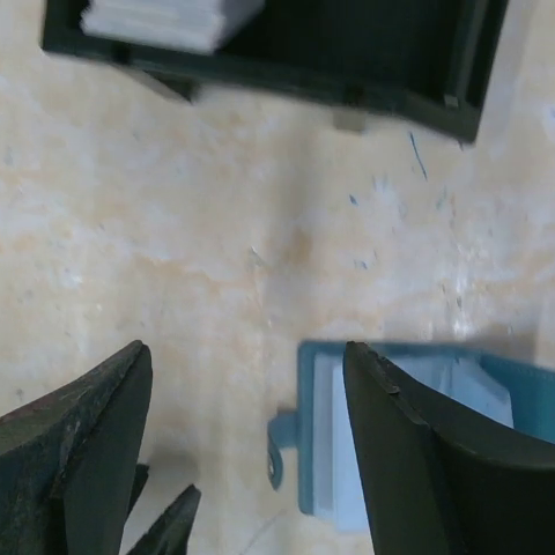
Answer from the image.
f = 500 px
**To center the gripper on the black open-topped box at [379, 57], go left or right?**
right

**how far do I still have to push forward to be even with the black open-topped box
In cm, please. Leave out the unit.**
16.3

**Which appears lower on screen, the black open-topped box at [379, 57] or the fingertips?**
the fingertips

